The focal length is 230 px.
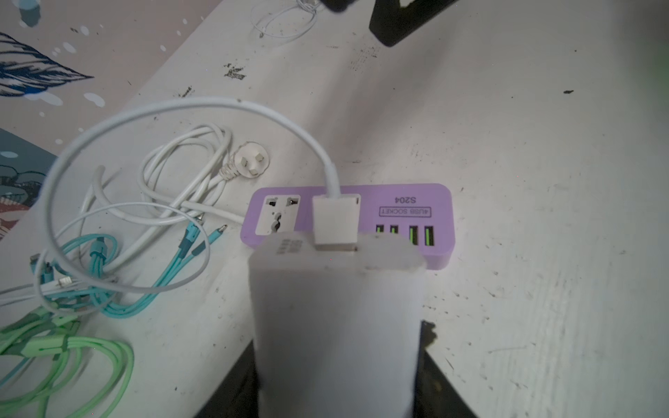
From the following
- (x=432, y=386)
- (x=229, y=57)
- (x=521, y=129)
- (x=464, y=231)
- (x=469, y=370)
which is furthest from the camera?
(x=229, y=57)

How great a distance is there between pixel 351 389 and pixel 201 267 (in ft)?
0.68

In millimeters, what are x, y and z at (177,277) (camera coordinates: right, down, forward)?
(-151, 67, 229)

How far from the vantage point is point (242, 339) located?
0.606 ft

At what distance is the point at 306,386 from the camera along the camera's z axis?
0.07 m

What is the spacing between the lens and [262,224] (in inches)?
7.47

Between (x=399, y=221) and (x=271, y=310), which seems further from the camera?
(x=399, y=221)

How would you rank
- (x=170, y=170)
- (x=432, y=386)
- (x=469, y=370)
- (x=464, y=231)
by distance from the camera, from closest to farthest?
(x=432, y=386) → (x=469, y=370) → (x=464, y=231) → (x=170, y=170)

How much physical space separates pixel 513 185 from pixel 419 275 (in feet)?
0.54

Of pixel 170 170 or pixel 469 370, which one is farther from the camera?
pixel 170 170

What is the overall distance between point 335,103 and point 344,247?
234 mm

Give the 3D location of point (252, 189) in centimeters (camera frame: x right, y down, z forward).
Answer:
(-8.6, -1.4, 25.2)

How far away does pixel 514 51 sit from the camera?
0.23 m

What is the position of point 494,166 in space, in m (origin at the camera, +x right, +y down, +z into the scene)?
(0.129, -0.028, 0.188)

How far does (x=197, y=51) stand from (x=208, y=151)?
275 millimetres

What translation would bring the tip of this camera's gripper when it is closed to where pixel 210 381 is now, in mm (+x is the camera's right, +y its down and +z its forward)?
(-92, 75, 84)

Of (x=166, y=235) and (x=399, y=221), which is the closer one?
(x=399, y=221)

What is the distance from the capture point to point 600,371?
0.12m

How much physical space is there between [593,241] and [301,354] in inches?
7.59

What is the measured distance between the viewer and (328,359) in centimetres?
6.6

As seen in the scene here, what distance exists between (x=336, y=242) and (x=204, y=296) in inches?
7.61

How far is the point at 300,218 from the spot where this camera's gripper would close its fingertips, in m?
0.10

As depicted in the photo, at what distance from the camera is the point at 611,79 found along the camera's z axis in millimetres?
191

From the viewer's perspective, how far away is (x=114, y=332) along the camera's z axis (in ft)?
0.73

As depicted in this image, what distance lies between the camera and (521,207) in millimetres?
169

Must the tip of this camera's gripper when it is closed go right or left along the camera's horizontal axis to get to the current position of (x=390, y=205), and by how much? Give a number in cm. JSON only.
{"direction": "right", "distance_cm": 4.1}

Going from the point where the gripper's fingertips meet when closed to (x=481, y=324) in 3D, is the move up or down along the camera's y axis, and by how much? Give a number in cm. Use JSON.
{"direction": "down", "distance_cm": 2.0}
